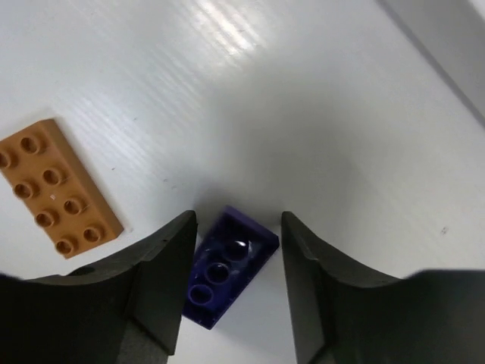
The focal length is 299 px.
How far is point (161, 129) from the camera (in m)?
0.135
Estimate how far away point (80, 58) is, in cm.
12.6
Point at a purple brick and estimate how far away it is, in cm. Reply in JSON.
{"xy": [230, 273], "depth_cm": 14.4}
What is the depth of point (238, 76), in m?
0.127
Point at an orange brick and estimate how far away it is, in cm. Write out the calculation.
Position in the image: (54, 189)
Opposite edges: (18, 131), (92, 247)
Size in pixels = sqrt((92 - 18)^2 + (247 - 131)^2) = 138 px
Actual size ≈ 6.2 cm
Depth = focal length * actual size / size in pixels = 299 * 6.2 / 138 = 13.4 cm
